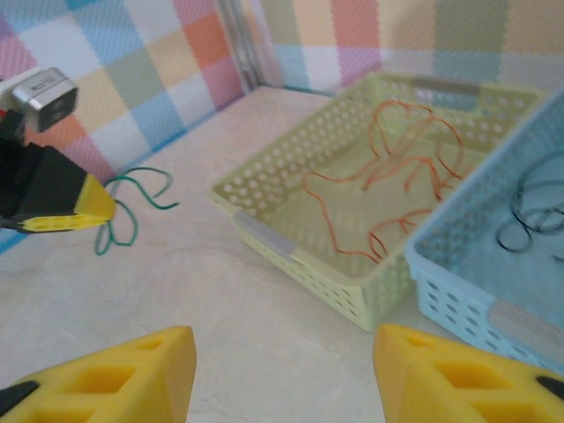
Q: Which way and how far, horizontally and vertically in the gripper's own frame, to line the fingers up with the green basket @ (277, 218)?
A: Left: 0.2 in, down: 4.7 in
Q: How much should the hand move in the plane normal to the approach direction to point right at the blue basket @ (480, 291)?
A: Right: 4.6 in, down: 2.3 in
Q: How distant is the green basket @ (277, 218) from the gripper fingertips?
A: 13.0 in
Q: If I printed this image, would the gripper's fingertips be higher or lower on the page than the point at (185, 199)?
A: Lower
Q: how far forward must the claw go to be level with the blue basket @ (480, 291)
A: 3.6 in
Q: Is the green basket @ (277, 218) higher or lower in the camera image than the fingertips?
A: Higher
